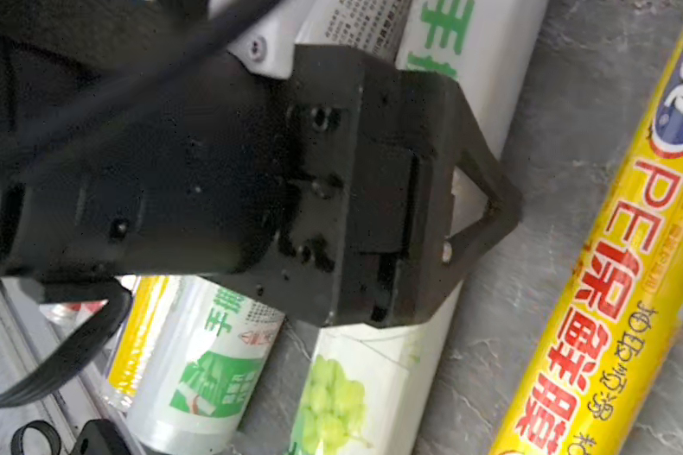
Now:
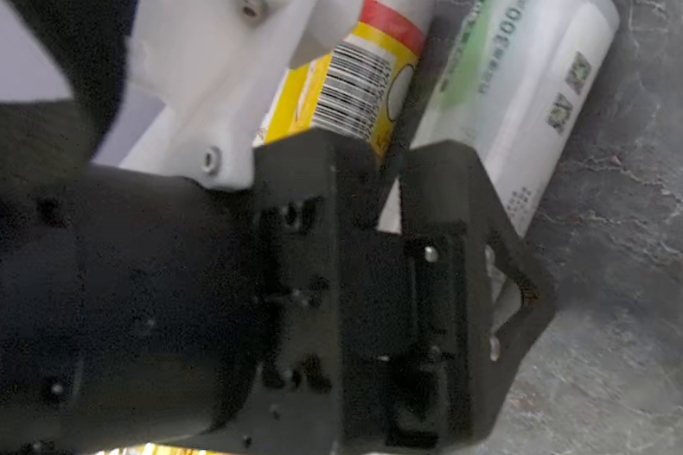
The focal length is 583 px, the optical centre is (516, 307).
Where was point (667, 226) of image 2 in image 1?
[566, 20]
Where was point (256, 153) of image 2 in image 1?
moved
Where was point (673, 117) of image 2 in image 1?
out of view
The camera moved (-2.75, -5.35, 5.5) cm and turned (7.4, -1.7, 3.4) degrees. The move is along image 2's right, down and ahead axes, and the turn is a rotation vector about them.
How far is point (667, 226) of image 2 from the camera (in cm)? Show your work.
Same point in image 1: (566, 20)
Lens distortion: small, but non-square pixels can throw off triangulation
Depth by eye ≈ 19.1 cm
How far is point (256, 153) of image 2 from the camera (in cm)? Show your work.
Same point in image 1: it moved, so can't triangulate
Depth by eye ≈ 12.8 cm
